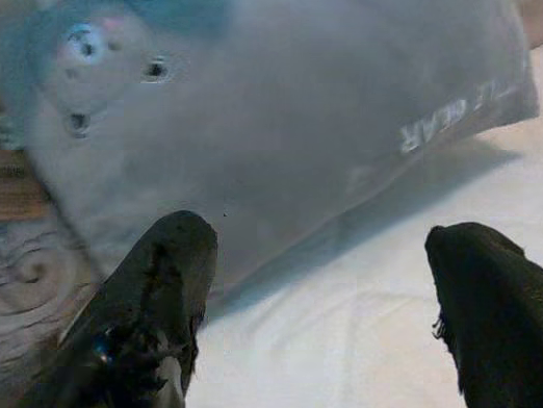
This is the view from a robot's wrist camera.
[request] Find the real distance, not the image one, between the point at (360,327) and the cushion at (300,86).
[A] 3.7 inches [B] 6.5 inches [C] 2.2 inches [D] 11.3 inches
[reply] [B] 6.5 inches
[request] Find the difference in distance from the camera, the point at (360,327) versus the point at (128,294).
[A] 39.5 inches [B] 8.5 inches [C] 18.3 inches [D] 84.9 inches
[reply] [B] 8.5 inches
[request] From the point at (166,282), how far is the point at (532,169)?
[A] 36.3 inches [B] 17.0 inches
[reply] [B] 17.0 inches
